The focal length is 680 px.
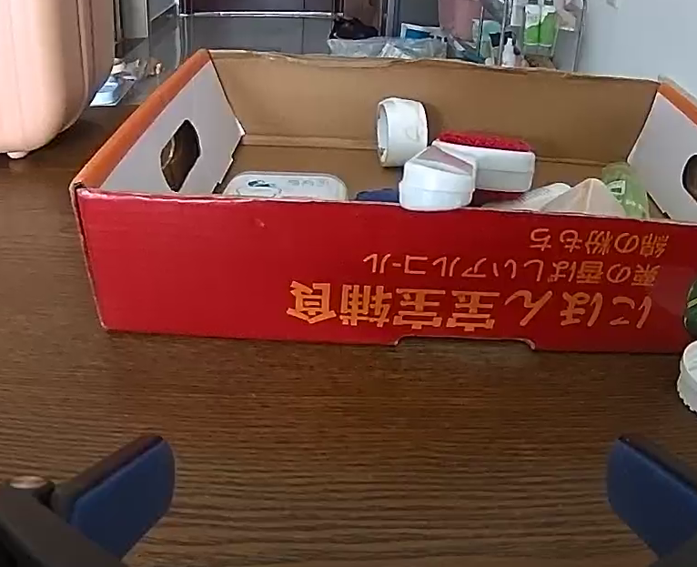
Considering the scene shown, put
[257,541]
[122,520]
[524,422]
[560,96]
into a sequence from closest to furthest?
[122,520] → [257,541] → [524,422] → [560,96]

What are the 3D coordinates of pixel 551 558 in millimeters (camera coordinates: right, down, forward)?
(64, 89, 199)

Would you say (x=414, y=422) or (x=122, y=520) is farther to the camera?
(x=414, y=422)

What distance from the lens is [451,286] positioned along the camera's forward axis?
26.7 centimetres

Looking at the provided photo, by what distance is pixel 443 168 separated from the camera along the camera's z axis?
0.23 metres

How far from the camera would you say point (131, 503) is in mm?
114

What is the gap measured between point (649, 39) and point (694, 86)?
0.888 feet

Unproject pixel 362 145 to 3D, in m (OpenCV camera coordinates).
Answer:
(0.009, -0.096, 0.469)

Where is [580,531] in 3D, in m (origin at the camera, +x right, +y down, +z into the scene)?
(0.076, 0.083, 0.208)

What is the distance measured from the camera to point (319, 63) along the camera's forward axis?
440 millimetres

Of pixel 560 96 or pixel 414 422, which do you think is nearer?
pixel 414 422

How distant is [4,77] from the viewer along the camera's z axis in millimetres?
404

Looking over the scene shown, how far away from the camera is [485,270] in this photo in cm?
26.2

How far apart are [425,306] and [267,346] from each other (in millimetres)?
69

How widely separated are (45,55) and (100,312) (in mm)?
221

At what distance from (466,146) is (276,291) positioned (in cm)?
12.6

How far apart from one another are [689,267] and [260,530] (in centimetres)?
19.6

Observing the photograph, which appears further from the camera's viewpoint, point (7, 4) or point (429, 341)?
point (7, 4)

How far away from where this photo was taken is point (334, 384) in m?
0.27

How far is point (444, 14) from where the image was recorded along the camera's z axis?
2.56 metres

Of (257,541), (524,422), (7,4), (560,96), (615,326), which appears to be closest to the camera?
(257,541)

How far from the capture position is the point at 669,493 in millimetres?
102

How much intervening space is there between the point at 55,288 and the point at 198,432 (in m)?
0.13
